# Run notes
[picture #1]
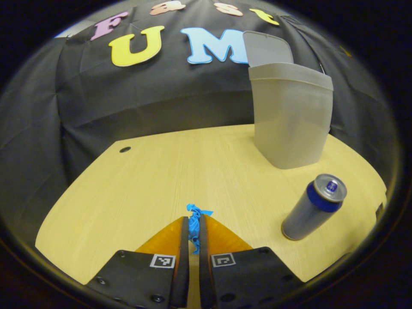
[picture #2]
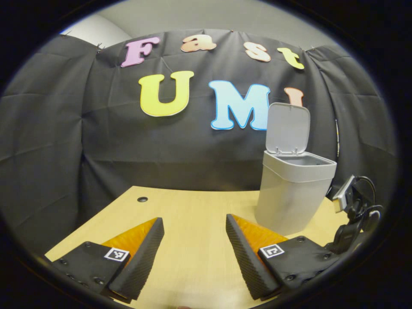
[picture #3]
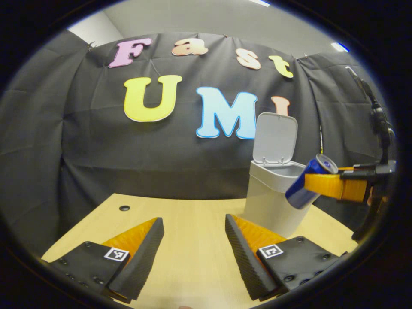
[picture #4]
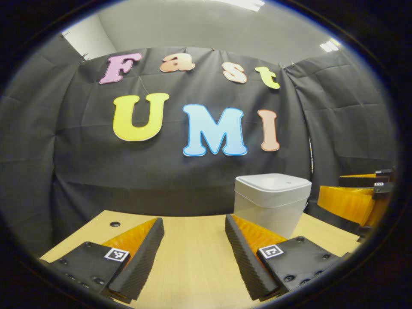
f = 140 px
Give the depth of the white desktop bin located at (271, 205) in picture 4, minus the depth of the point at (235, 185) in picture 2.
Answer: -17.5 inches.
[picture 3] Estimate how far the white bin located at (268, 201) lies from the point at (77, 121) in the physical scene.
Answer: 44.6 inches.
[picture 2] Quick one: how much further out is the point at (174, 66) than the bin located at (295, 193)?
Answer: 12.9 inches.
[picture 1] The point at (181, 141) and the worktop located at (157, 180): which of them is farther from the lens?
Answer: The point at (181, 141).
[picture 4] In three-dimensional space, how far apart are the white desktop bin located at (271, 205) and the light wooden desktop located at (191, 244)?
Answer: 14.2 inches.
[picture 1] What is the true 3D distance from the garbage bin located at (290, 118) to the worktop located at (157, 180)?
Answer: 14.9 inches.
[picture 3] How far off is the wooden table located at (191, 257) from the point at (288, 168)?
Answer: 20.3 inches.
